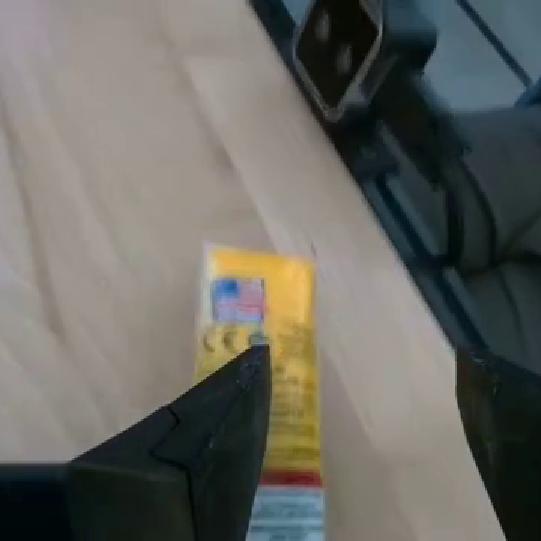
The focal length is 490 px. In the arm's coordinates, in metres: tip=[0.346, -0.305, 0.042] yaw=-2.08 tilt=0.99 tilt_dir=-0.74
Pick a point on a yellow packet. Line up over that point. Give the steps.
Yellow packet: at (290, 361)
Spot straight below the gripper: (322, 400)
Error right in the picture ≈ -0.010 m
Error up in the picture ≈ 0.009 m
Picture right, in the arm's axes = (cos(yaw), sin(yaw)) = (cos(-2.08), sin(-2.08)) = (-0.487, -0.873)
Picture up, in the arm's axes = (-sin(yaw), cos(yaw)) = (0.873, -0.487)
Move = error right × picture right + error up × picture up = -0.010 × (-0.487, -0.873) + 0.009 × (0.873, -0.487) = (0.013, 0.004) m
New position = tip + move = (0.346, -0.305) + (0.013, 0.004) = (0.359, -0.301) m
Distance to move = √(0.013² + 0.004²) = 0.014 m
Already lined up (within 0.02 m)? 0.014 < 0.02, so yes
